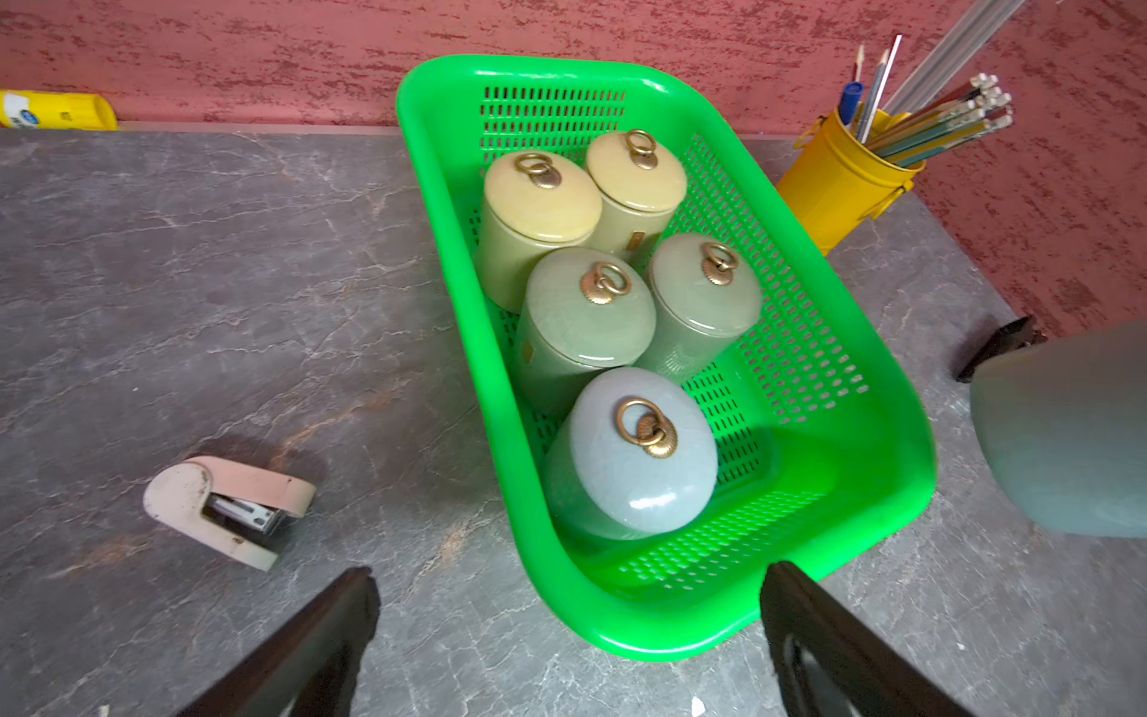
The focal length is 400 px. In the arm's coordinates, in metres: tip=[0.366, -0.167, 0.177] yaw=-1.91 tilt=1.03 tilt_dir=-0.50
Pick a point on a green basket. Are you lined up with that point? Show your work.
Green basket: pixel (651, 632)
Spot straight below the gripper: (496, 601)
Gap right in the image ≈ 0.052 m
Gap up in the image ≈ -0.012 m
Image right, in the arm's axes = (cos(yaw), sin(yaw)) = (cos(-1.91), sin(-1.91)) = (-0.333, -0.943)
Image up, in the arm's axes = (-sin(yaw), cos(yaw)) = (0.943, -0.333)
Move = gap right * image right + gap up * image up = 0.052 * (-0.333, -0.943) + (-0.012) * (0.943, -0.333) = (-0.029, -0.045) m
Goal = tip + move = (0.366, -0.167) + (-0.029, -0.045) = (0.337, -0.212) m
Distance to move = sqrt((-0.029)^2 + (-0.045)^2) = 0.054 m
Lined up (within 0.02 m)? 0.054 >= 0.02, so no
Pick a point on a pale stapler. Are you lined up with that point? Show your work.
Pale stapler: pixel (230, 508)
Spot straight below the gripper: (496, 601)
Gap right in the image ≈ -0.142 m
Gap up in the image ≈ 0.038 m
Image right, in the arm's axes = (cos(yaw), sin(yaw)) = (cos(-1.91), sin(-1.91)) = (-0.333, -0.943)
Image up, in the arm's axes = (-sin(yaw), cos(yaw)) = (0.943, -0.333)
Move = gap right * image right + gap up * image up = -0.142 * (-0.333, -0.943) + 0.038 * (0.943, -0.333) = (0.083, 0.121) m
Goal = tip + move = (0.366, -0.167) + (0.083, 0.121) = (0.449, -0.046) m
Distance to move = sqrt(0.083^2 + 0.121^2) = 0.147 m
Lined up (within 0.02 m)? 0.147 >= 0.02, so no
